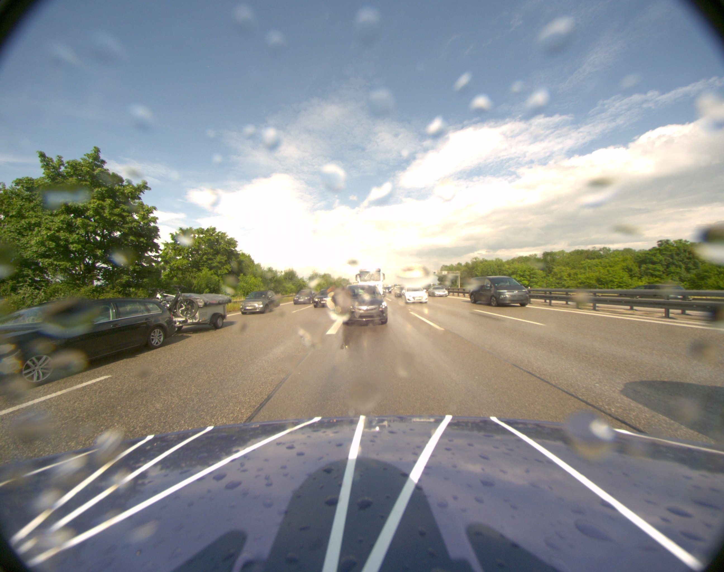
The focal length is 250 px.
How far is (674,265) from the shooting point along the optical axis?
50324 millimetres

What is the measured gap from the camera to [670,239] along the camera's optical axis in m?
52.2

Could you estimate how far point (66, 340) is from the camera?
4.77 meters

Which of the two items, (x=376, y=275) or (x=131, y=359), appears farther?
(x=376, y=275)

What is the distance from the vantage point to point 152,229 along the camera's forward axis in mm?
15393

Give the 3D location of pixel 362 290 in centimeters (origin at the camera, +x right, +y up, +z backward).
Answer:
(-2, -8, -1120)

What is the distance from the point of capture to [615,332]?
7777mm

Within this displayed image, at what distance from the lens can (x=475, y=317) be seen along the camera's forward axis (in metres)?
11.7

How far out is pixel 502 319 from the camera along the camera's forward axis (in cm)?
1107

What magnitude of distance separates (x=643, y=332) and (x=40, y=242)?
22.5 meters

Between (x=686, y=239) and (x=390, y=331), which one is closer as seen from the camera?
(x=390, y=331)

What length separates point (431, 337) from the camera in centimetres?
789

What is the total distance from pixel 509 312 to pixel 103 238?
2275cm

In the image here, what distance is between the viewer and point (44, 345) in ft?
14.5

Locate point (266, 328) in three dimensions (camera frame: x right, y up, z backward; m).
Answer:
(-4.10, -1.67, -10.79)

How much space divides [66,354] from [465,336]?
30.4 feet

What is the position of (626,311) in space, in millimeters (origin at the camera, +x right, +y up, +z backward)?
(13017, -1142, -12594)

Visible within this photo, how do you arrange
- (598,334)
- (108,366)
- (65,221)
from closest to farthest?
(108,366)
(598,334)
(65,221)

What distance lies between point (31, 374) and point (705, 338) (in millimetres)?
9065

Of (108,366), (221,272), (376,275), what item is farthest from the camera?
(221,272)

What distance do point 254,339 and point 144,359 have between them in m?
2.79

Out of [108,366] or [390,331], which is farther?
[390,331]

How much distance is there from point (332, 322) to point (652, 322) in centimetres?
1217
